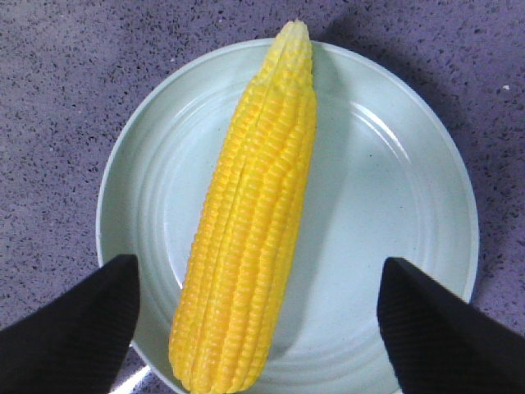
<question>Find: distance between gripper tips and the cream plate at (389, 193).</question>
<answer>10.7cm from the fingertips.</answer>
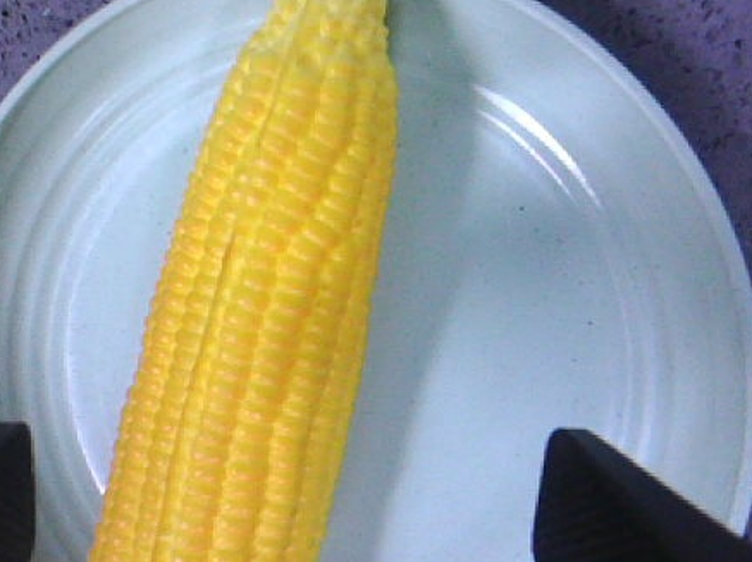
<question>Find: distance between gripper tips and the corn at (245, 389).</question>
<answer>4.7cm from the fingertips.</answer>
